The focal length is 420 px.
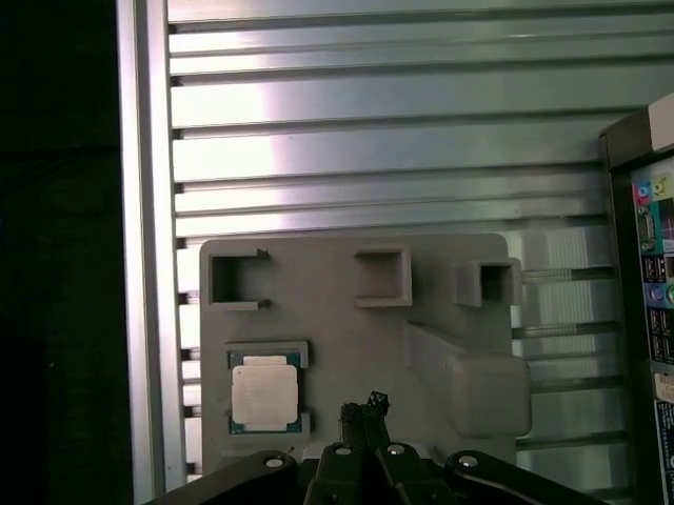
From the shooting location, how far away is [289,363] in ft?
0.912

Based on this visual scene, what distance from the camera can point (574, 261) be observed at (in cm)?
30.4

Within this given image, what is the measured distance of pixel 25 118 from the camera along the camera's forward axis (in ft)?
3.746

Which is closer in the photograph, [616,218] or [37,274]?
[616,218]

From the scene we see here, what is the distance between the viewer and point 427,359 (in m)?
0.235

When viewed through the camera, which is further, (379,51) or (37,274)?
(37,274)

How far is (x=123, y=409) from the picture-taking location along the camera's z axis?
1.107 metres

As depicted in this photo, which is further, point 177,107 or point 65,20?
point 65,20

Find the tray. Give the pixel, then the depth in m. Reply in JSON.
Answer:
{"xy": [348, 348], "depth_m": 0.291}

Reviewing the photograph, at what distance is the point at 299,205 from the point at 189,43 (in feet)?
0.481

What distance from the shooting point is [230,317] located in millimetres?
292

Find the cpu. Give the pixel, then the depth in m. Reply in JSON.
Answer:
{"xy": [264, 392], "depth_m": 0.274}

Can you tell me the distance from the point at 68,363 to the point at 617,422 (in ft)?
4.076

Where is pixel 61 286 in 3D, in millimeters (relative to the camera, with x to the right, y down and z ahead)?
(-746, 78, 1125)

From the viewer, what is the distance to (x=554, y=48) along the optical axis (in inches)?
12.21

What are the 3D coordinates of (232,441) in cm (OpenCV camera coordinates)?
(-6.9, 12.2, 27.7)

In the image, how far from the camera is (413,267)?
0.297m

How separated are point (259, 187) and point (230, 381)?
13.9cm

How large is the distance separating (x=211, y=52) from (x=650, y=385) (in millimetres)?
392
